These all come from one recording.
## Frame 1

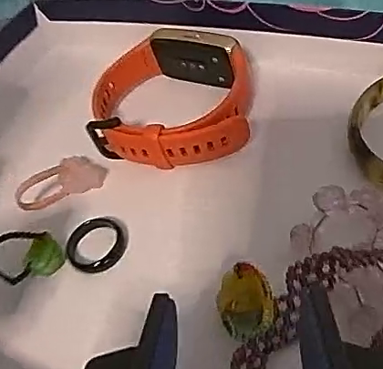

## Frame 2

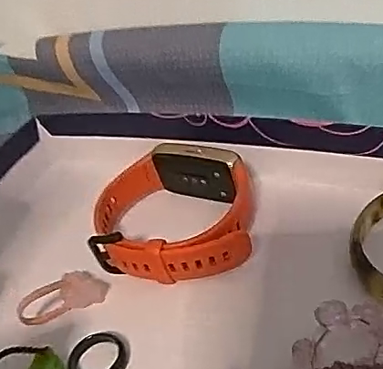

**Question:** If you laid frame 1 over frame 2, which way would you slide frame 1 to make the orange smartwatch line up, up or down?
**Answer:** Down.

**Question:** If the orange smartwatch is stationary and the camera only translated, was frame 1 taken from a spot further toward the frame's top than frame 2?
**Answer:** No.

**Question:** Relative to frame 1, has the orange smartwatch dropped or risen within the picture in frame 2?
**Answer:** Dropped.

